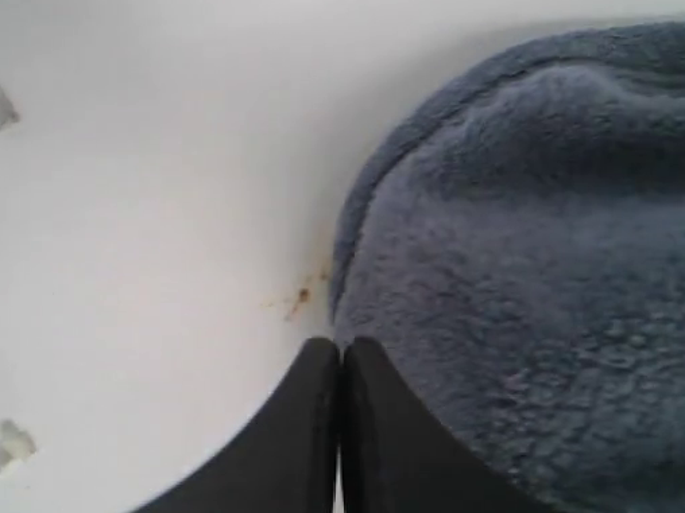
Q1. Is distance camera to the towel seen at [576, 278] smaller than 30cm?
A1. yes

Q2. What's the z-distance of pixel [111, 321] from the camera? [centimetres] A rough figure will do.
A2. Approximately 21cm.

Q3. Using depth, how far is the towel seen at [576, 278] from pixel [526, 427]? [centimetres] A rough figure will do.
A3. It comes to 3cm.

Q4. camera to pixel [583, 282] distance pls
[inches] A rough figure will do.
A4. Close to 5in.

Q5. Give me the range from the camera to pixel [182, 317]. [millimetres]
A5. It's roughly 207mm from the lens.

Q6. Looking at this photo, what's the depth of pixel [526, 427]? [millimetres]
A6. About 125mm from the camera.

